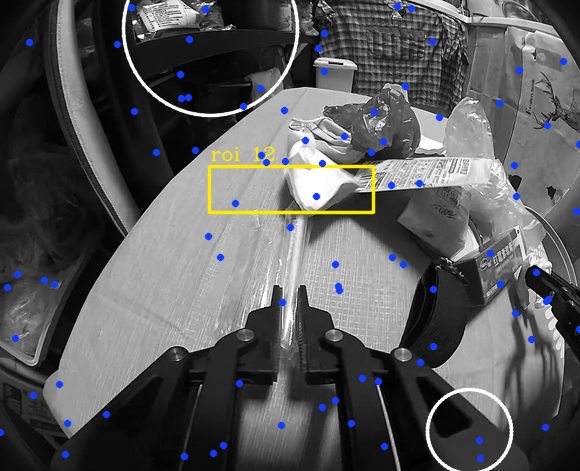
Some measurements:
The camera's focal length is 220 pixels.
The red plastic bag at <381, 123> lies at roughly 172 millimeters from the camera.
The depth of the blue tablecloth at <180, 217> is 177 millimeters.
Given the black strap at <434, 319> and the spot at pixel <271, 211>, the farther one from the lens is the spot at pixel <271, 211>.
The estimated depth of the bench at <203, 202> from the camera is 189 millimeters.
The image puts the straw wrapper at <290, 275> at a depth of 135 millimeters.
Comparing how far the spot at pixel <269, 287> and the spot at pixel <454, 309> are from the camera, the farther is the spot at pixel <269, 287>.
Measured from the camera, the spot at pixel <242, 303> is 132 millimeters away.
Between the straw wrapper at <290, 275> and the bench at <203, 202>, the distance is 109 millimeters.
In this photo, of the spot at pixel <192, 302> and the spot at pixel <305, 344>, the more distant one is the spot at pixel <192, 302>.
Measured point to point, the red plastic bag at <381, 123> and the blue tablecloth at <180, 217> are 197 millimeters apart.
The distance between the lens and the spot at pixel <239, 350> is 70 millimeters.
